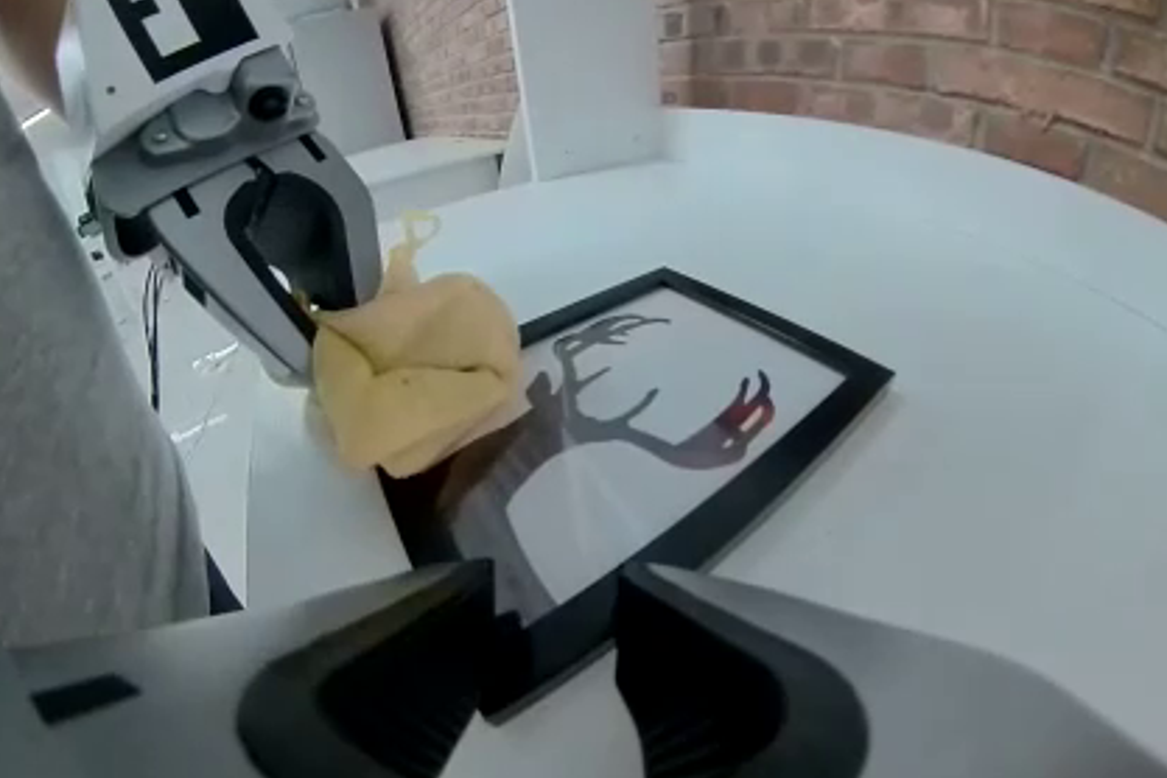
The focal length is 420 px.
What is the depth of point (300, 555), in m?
0.141
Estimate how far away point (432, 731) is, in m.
0.078
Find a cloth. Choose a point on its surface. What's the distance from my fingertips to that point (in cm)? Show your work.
Where the fingertips would meet: at (535, 551), depth ~ 10.7 cm
Cloth: at (418, 365), depth ~ 16.2 cm
Forward = object depth - fingertip depth = 16.2 - 10.7 = 5.5 cm
Right of the fingertips ~ -4.9 cm
Down from the fingertips ~ -4.8 cm
Straight-line distance = sqrt(forward**2 + right**2 + down**2) = sqrt(5.5**2 + (-4.9)**2 + (-4.8)**2) = 8.8 cm
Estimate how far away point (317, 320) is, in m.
0.166
